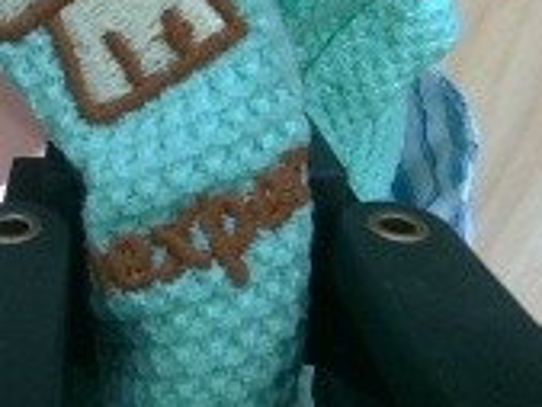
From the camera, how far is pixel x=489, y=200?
30.2cm

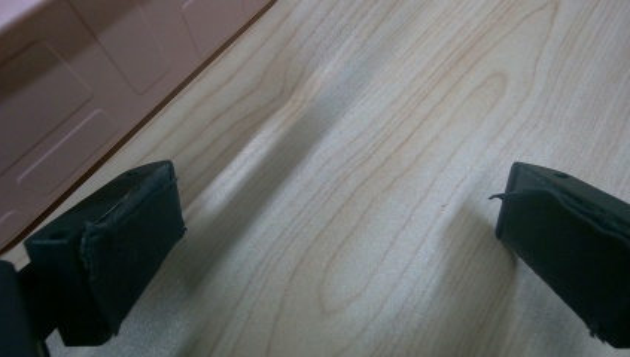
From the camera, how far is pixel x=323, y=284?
9.1cm

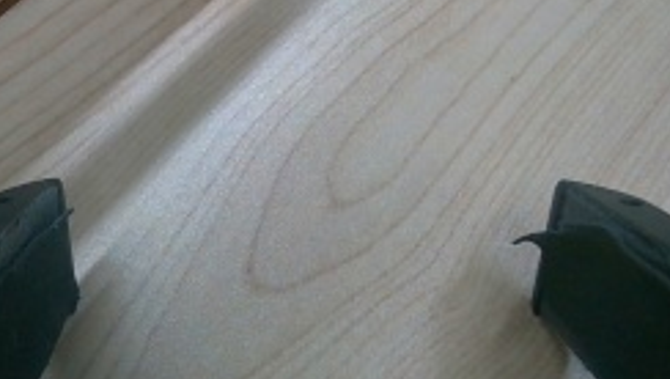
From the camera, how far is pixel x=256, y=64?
12.6cm

